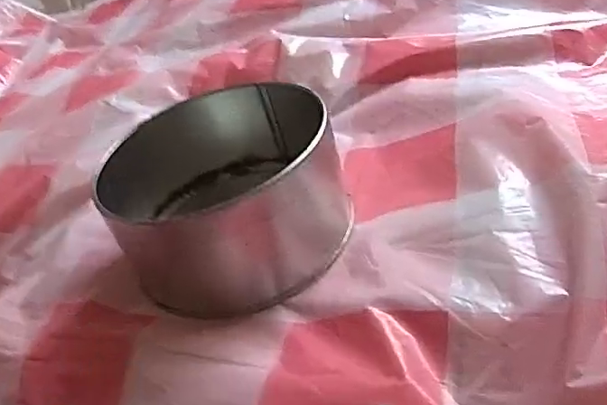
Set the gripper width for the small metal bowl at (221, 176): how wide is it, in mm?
Maybe 88 millimetres.

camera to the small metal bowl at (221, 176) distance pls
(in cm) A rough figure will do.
About 27 centimetres.

